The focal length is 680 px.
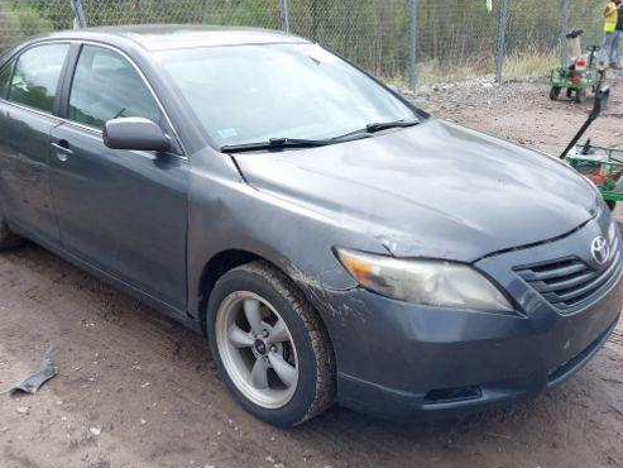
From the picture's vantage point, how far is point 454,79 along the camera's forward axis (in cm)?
1518

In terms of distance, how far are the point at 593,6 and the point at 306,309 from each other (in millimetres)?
21149

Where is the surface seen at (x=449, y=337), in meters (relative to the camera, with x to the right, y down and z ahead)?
(0.50, 0.37, 2.44)

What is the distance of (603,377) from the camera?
3523 mm

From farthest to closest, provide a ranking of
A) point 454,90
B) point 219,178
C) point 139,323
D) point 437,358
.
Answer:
point 454,90, point 139,323, point 219,178, point 437,358

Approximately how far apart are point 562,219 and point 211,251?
1.52m

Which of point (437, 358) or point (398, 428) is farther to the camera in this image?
point (398, 428)

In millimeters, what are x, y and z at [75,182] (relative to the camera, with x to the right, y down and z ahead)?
(-1312, -284, 3744)

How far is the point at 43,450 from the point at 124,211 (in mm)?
1200

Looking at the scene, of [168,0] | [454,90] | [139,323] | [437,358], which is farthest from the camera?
[454,90]

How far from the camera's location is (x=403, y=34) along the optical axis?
1435 centimetres

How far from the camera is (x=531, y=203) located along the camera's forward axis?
2888mm

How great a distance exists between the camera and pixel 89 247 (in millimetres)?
3811

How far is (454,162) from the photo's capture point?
326 centimetres

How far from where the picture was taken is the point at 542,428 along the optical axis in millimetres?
3089

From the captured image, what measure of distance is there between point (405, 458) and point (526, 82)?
45.9 feet

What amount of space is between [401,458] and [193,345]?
1399 mm

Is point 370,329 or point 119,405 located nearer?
point 370,329

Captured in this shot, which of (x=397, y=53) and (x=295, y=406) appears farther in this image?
(x=397, y=53)

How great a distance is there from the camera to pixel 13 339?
12.5ft

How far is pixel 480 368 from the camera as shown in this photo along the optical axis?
2510mm

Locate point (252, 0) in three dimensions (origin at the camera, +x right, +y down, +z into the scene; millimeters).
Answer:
(-989, -3877, 11284)

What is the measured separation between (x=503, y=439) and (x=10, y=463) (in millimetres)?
2129
